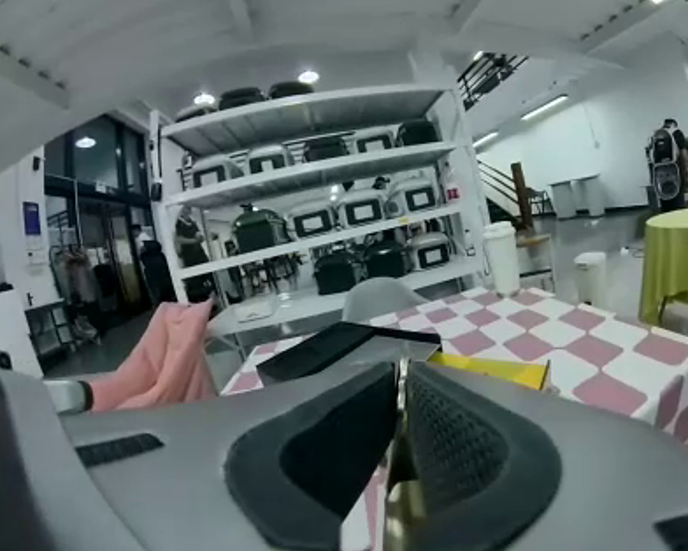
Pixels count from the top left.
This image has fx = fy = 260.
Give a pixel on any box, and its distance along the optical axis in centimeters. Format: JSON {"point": [336, 350], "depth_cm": 48}
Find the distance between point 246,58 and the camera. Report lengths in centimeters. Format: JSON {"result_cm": 187}
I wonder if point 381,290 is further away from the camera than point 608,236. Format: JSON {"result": false}
